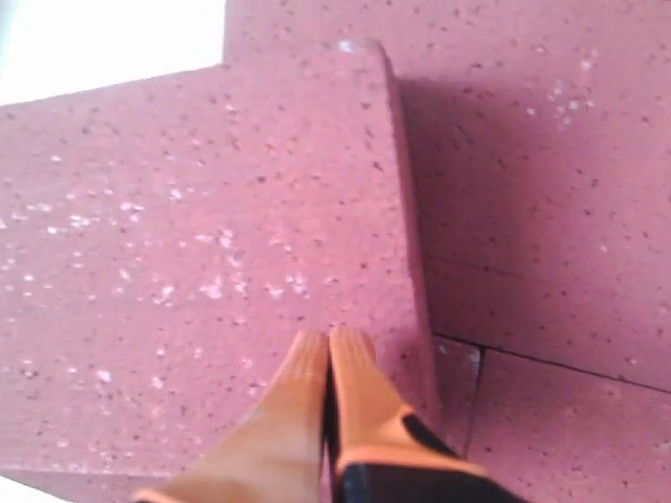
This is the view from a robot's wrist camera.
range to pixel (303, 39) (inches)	7.3
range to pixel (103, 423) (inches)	6.7
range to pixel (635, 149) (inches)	6.6
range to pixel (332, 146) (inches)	5.5
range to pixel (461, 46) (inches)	6.8
